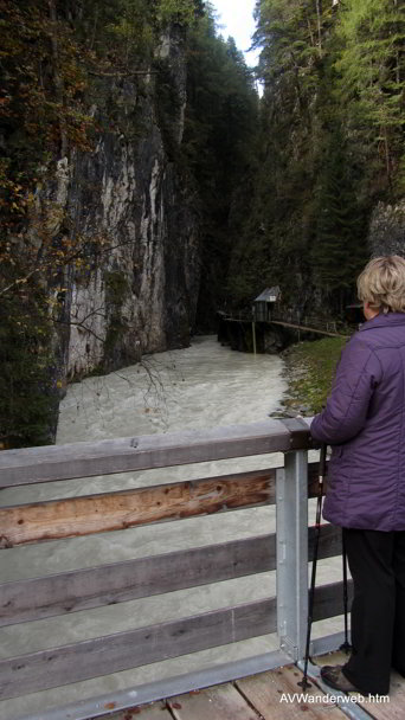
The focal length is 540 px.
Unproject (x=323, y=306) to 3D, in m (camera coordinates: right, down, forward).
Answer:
(8.03, -3.56, 35.78)

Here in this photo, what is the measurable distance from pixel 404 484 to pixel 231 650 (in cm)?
450

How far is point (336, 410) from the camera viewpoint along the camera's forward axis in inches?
90.4

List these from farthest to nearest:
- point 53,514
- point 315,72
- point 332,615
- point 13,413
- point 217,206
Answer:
point 217,206
point 315,72
point 13,413
point 332,615
point 53,514

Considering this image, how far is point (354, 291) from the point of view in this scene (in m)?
34.6

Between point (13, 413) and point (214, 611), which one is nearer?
point (214, 611)

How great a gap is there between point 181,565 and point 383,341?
1.34 m

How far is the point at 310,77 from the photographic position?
137ft

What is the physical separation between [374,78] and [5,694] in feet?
131

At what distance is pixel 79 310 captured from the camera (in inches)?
805

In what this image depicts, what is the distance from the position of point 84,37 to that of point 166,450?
11.4m

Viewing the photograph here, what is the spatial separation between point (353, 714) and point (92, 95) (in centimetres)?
1230

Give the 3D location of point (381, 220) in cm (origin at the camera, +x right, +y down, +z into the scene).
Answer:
(1043, -809, 3144)

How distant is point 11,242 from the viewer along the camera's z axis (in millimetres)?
8711

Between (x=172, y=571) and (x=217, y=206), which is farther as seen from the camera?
(x=217, y=206)

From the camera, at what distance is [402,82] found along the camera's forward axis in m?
32.5

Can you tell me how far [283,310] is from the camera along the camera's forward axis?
38844 mm

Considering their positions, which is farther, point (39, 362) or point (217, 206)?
point (217, 206)

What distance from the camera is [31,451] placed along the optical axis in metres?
2.18

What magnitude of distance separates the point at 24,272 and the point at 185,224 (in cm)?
3276

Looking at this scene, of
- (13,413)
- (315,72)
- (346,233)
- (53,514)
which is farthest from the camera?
(315,72)

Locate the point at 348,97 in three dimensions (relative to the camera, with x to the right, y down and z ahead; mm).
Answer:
(9995, -17926, 36969)

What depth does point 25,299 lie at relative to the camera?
7.05m
